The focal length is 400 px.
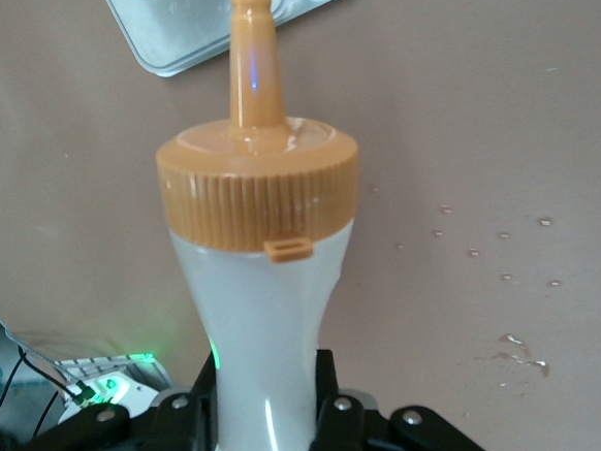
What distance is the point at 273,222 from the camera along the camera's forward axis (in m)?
0.084

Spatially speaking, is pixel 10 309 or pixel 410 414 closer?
pixel 410 414

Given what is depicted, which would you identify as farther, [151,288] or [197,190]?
[151,288]

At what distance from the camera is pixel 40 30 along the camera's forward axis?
38.3 cm

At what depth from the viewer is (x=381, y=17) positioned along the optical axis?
1.018 feet

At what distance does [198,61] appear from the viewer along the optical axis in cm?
34.1

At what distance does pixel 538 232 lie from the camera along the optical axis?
36.4 centimetres

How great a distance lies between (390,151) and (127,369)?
543mm

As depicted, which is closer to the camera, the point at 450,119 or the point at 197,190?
the point at 197,190

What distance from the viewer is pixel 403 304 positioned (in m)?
0.441

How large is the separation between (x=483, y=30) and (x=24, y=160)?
19.71 inches

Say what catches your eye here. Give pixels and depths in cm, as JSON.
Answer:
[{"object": "scale", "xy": [174, 43], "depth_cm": 32.3}, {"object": "whitish bottle", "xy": [261, 308], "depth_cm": 9.4}]

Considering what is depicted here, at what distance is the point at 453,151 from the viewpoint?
1.139 ft

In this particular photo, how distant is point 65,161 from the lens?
45.5 cm

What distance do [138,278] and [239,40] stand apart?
1.293ft

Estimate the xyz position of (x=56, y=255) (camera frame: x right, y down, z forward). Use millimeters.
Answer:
(-333, 41, 540)

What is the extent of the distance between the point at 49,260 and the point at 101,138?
229 millimetres

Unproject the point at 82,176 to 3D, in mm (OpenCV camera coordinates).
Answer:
(-253, -56, 461)
